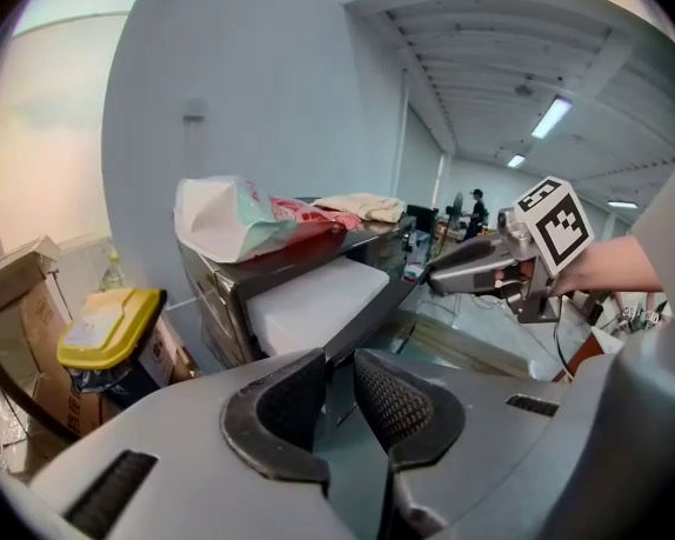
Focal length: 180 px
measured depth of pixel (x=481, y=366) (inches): 46
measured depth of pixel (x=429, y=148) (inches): 118
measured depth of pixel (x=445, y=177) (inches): 154
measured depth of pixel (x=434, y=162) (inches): 135
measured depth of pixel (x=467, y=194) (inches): 149
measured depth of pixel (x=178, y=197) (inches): 7
